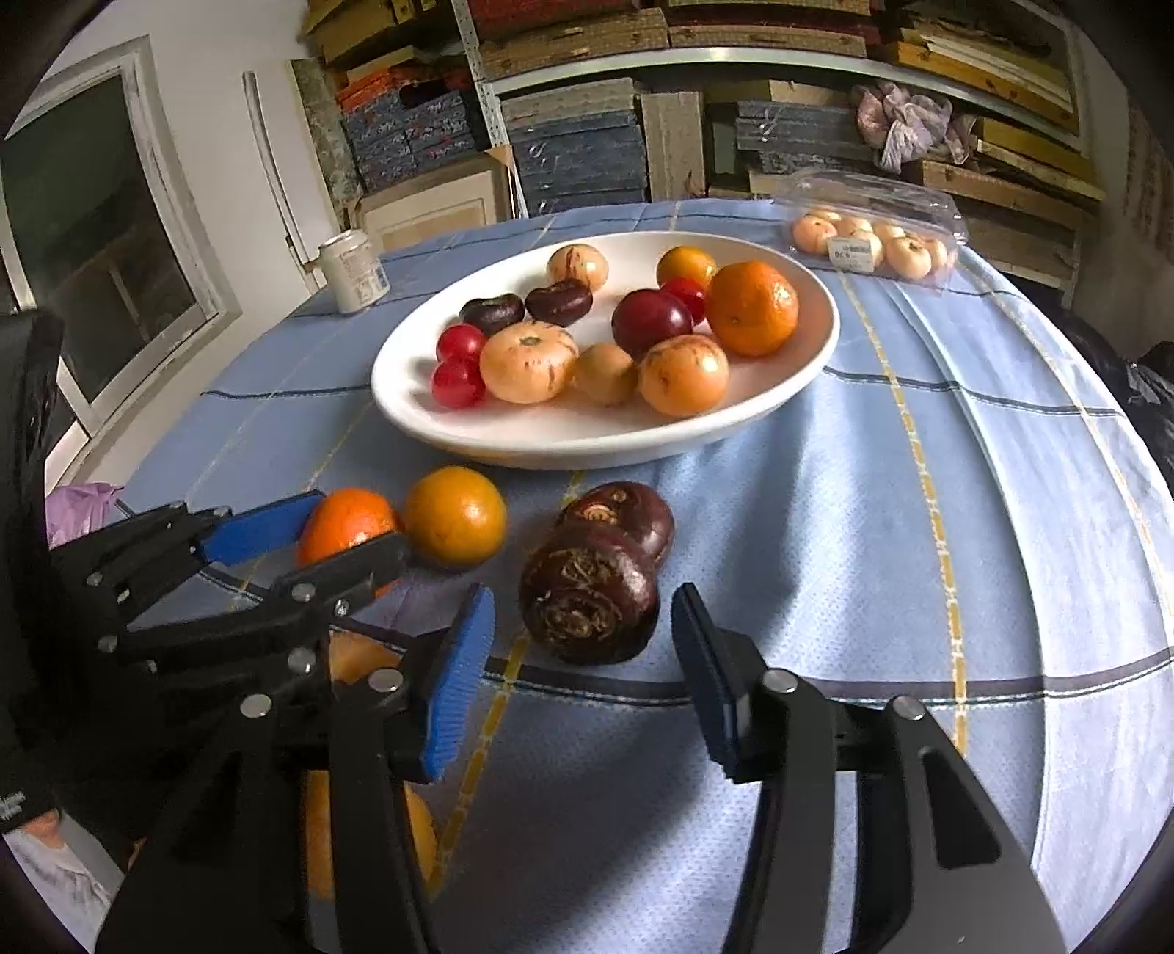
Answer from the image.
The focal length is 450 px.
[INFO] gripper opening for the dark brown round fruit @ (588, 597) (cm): 3.8
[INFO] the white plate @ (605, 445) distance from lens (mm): 145
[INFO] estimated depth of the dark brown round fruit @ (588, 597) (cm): 11.4
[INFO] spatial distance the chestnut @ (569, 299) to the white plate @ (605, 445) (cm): 15.5
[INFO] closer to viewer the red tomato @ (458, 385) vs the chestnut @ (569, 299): red tomato
